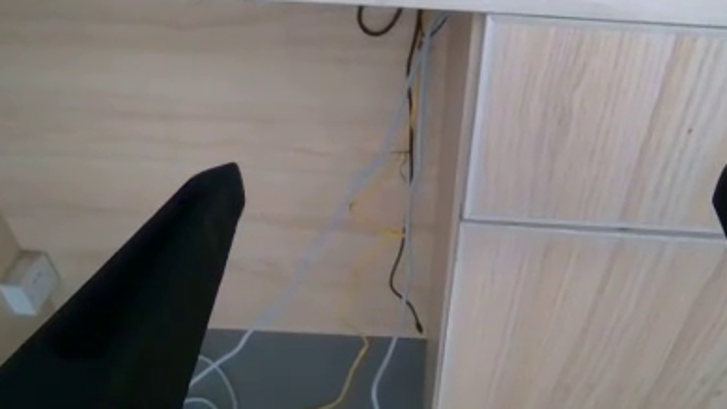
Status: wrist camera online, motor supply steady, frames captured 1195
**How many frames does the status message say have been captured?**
The status message says 1195 frames have been captured.

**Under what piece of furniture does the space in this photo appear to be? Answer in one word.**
Desk

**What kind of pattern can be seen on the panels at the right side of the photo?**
They have a streaky, light wood-grain pattern.

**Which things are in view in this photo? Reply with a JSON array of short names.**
["white cables", "yellow cable", "black cable", "wood-grain drawer fronts", "wood-grain back panel", "white wall box", "black gripper fingers", "grey floor"]

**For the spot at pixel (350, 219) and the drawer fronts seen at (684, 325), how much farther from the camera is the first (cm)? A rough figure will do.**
64 centimetres

